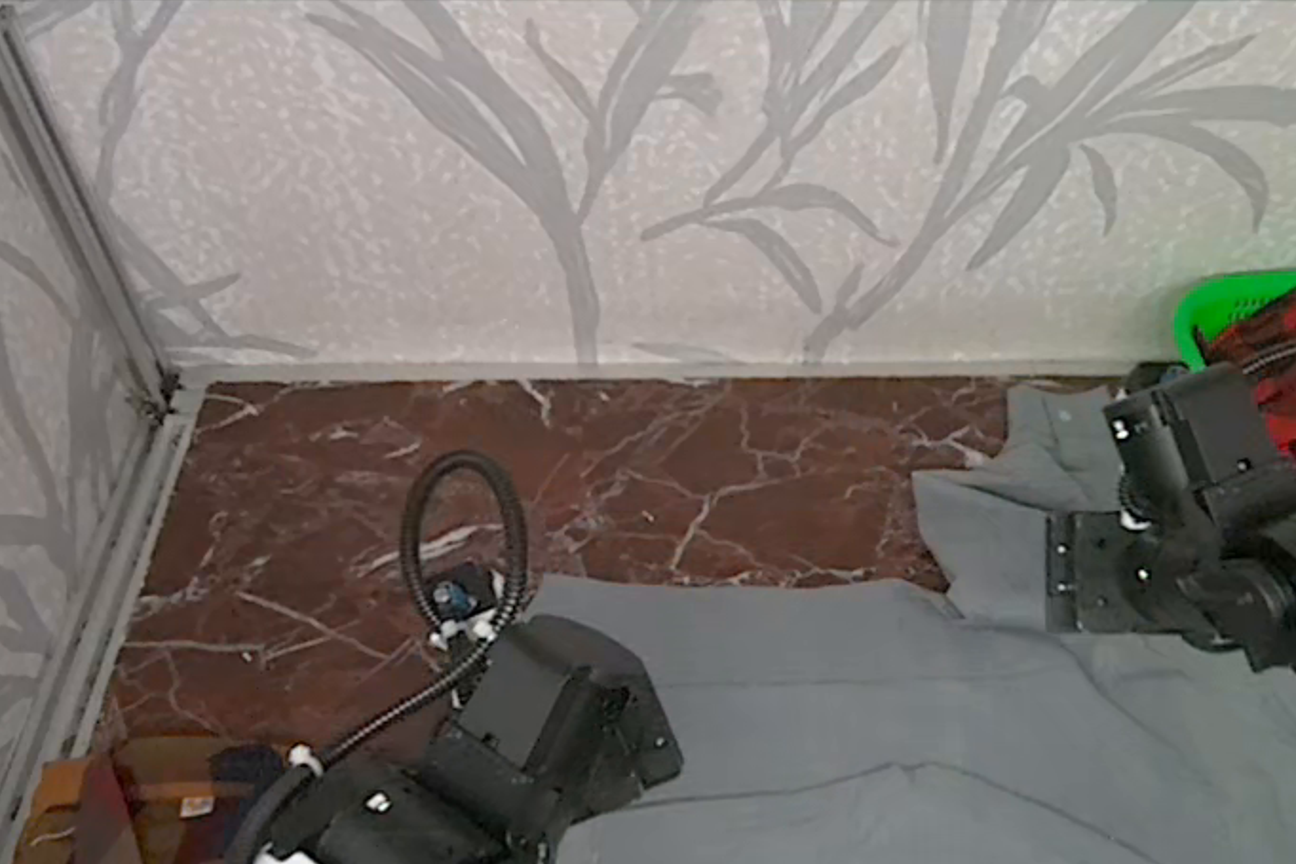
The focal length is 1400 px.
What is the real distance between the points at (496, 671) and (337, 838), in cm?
9.5
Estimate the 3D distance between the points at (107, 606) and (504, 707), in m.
0.667
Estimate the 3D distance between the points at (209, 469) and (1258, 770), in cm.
86.8
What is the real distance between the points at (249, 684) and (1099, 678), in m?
0.638
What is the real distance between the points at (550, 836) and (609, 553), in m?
0.509
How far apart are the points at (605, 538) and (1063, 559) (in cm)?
46.6
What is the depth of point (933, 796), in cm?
98.1
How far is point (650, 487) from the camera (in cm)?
116.9
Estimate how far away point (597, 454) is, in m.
1.201
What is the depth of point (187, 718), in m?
1.032
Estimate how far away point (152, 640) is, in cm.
107.6
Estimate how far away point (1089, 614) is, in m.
0.759
